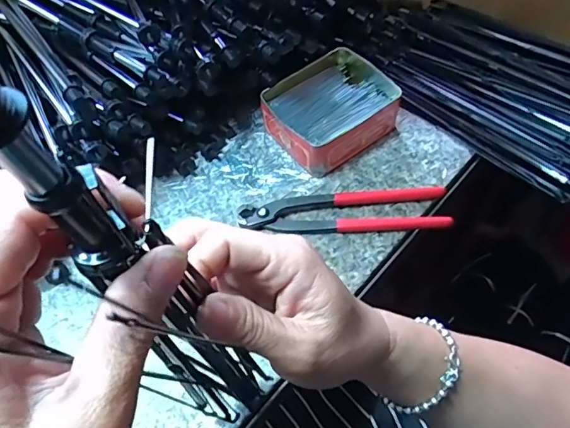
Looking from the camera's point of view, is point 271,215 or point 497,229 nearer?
point 271,215

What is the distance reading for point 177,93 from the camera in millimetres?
445

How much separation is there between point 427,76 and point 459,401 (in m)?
0.386

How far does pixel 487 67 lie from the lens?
0.521m

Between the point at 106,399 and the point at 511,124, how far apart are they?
18.60 inches

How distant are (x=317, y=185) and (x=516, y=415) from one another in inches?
10.82

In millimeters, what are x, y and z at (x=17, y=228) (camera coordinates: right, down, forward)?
(-73, 4, 129)

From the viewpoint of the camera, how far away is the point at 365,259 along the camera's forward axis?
1.418ft

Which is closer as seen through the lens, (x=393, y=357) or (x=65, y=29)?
(x=393, y=357)

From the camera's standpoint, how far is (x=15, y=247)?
5.08 inches

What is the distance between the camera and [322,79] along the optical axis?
0.526 meters

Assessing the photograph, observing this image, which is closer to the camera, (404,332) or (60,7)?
(404,332)

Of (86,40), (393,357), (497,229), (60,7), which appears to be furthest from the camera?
(497,229)

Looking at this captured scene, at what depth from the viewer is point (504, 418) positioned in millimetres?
269

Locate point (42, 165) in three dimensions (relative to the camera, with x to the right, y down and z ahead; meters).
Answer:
(-0.059, -0.012, 0.115)

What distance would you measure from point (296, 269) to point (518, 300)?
100.9 centimetres

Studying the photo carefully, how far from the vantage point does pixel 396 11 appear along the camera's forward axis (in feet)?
2.151

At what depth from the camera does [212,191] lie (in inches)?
19.09

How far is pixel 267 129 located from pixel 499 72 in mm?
258

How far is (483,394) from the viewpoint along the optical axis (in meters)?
0.268

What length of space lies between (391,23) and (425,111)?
18.3cm

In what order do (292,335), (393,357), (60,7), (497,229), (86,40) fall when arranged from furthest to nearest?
(497,229), (60,7), (86,40), (393,357), (292,335)

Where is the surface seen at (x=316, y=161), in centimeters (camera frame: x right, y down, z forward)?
(3.1, -5.2, 46.5)
